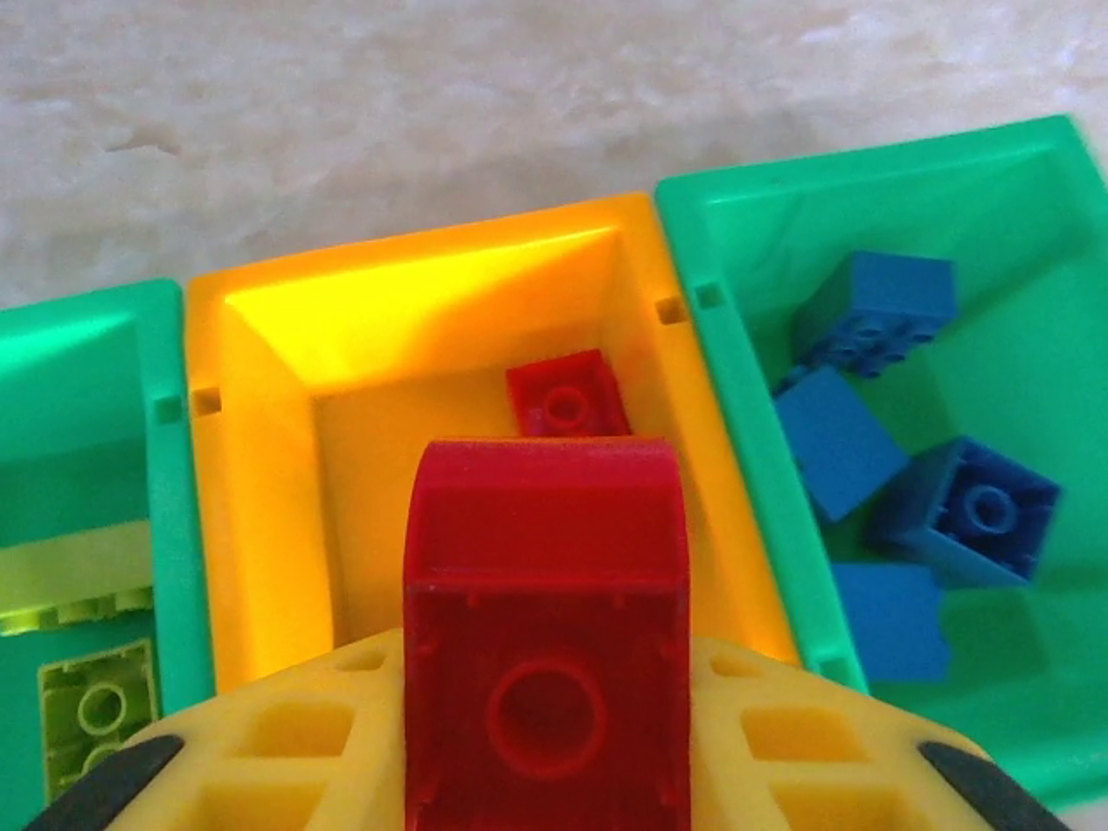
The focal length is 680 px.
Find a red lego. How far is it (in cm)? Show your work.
Position in the image: (547, 553)
Opposite edges: (406, 636), (688, 634)
Apparent size = √((688 - 406)² + (636 - 634)²) = 282 px
Real size ≈ 2.8 cm
Distance from the camera = focal length · real size / apparent size = 680 · 2.8 / 282 = 6.8 cm
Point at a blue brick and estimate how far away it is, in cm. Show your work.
Position in the image: (966, 511)
Opposite edges: (936, 573), (999, 453)
Apparent size = √((999 - 936)² + (573 - 453)²) = 136 px
Real size ≈ 3.9 cm
Distance from the camera = focal length · real size / apparent size = 680 · 3.9 / 136 = 19.5 cm
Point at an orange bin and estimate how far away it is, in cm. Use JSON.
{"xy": [336, 359], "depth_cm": 21.0}
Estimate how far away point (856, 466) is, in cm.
20.1
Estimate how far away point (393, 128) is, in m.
0.272
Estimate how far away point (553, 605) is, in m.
0.066
